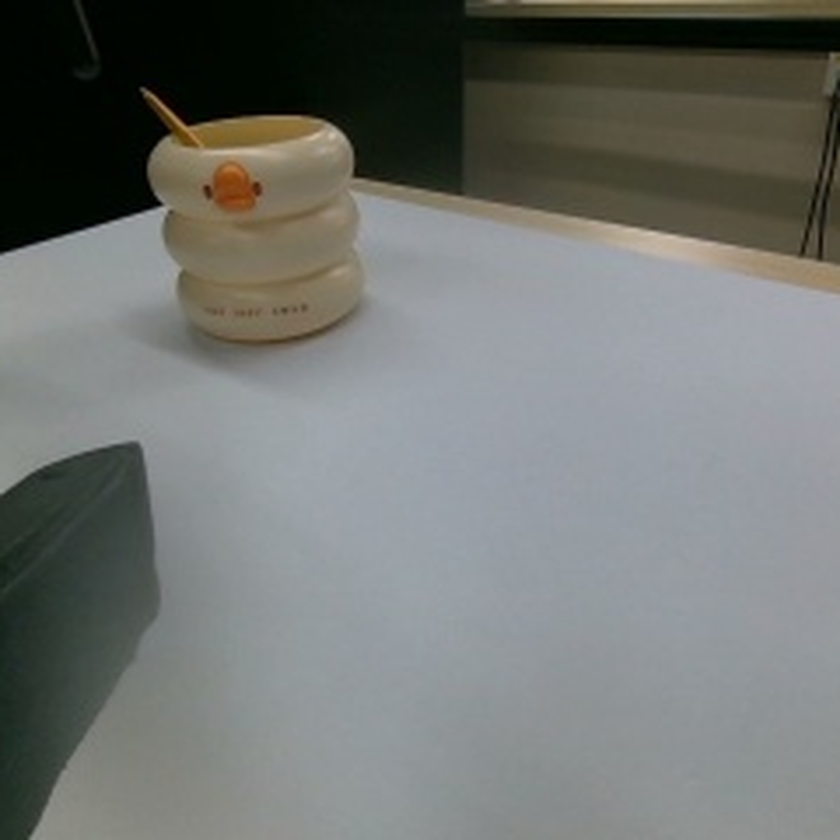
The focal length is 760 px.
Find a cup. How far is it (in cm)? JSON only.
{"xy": [253, 225], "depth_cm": 35.8}
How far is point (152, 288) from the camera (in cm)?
46.9
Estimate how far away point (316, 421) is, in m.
0.33
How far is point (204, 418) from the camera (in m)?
0.33
